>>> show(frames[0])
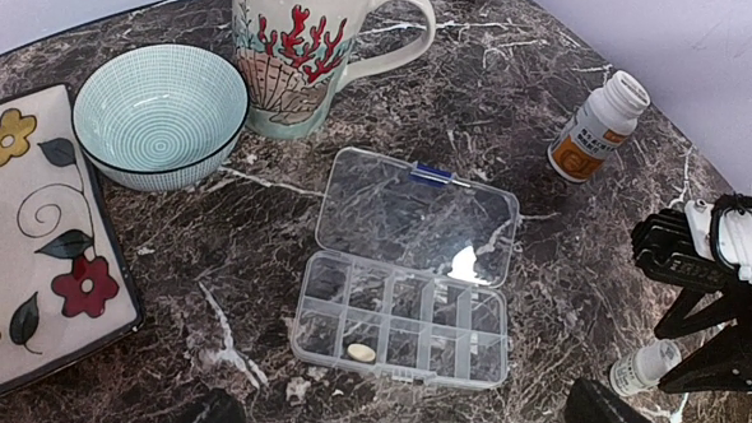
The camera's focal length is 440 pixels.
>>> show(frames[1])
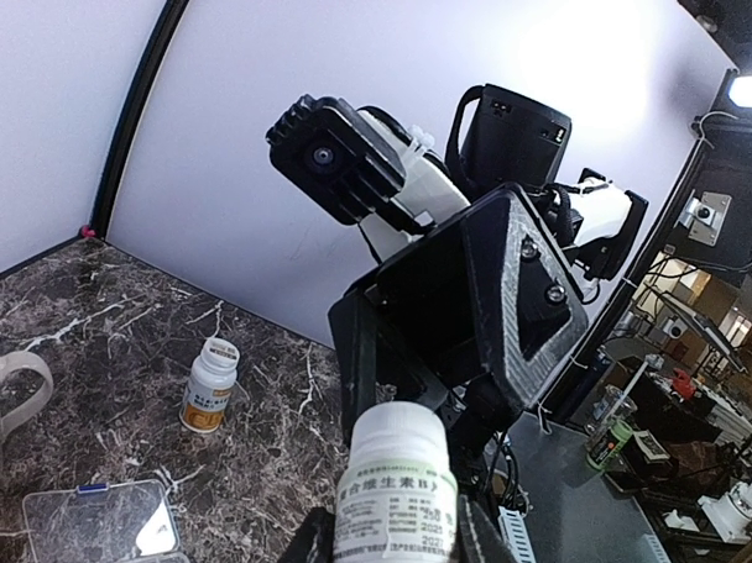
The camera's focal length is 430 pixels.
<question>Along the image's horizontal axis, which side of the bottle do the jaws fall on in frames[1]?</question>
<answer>right</answer>
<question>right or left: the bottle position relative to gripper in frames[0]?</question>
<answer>right</answer>
